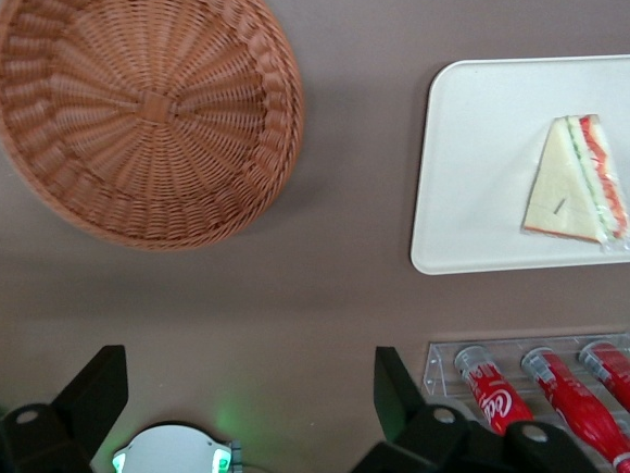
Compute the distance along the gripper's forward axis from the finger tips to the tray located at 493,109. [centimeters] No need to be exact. 33
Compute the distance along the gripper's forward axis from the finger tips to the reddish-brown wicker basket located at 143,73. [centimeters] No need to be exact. 29
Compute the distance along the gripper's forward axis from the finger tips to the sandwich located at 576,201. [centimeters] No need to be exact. 29
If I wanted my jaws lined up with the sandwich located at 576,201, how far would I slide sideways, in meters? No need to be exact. 0.33 right
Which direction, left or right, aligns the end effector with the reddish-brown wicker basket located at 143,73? left
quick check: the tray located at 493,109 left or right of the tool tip right
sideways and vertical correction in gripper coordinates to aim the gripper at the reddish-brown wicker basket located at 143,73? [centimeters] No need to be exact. 13 left, then 15 up
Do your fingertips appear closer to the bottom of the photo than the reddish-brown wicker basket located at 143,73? yes
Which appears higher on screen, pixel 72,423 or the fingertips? the fingertips
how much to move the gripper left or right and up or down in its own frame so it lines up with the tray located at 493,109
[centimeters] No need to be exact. 25 right, then 12 up
